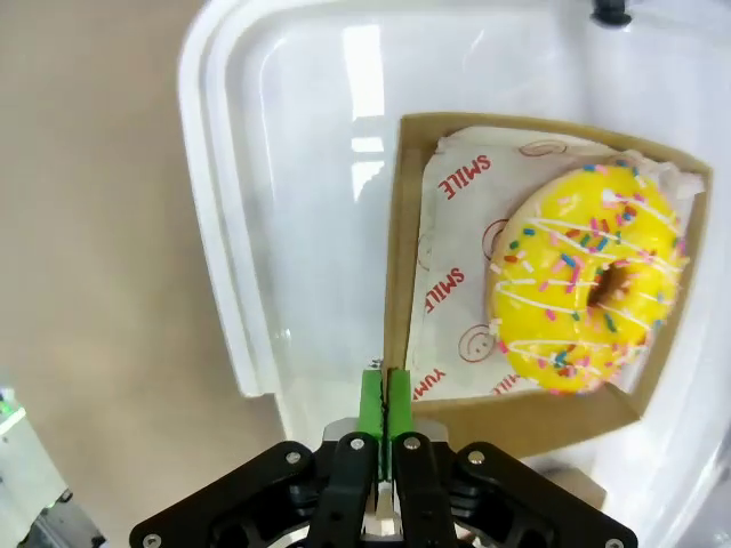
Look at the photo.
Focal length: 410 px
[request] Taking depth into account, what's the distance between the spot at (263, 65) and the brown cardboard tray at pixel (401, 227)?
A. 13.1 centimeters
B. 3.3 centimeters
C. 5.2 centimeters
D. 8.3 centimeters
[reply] D.
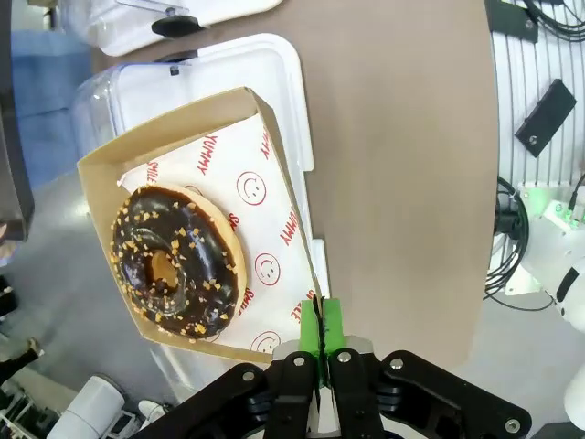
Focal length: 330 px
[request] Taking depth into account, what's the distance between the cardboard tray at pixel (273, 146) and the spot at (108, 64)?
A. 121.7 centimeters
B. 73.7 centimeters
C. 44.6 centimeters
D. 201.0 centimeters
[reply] C.
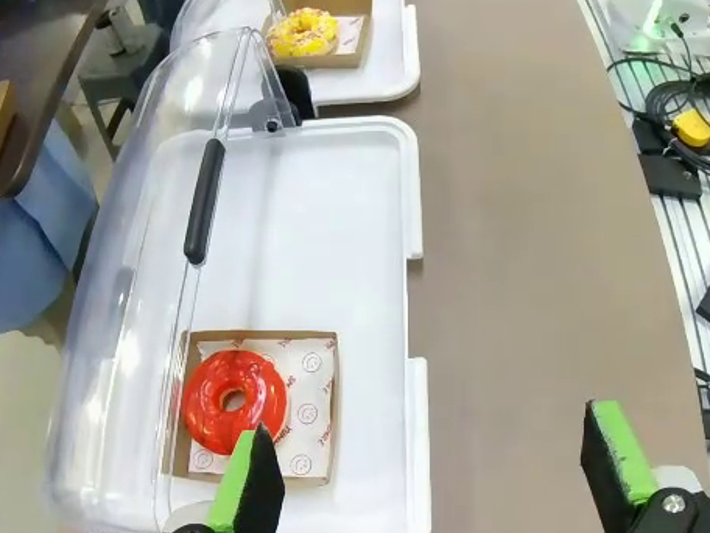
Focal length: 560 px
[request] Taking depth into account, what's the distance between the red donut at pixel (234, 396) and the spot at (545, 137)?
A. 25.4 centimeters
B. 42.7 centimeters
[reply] B.
